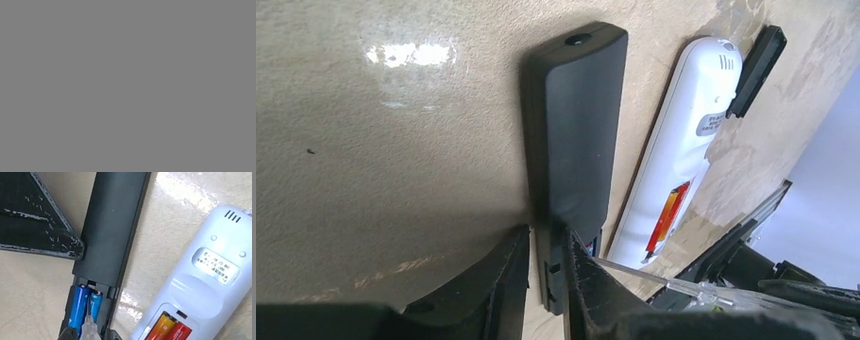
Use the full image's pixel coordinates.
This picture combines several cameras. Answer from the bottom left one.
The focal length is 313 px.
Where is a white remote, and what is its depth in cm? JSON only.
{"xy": [215, 285], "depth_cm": 18.1}
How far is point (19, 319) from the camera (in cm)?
27.9
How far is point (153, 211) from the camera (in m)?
0.219
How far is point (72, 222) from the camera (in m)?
0.250
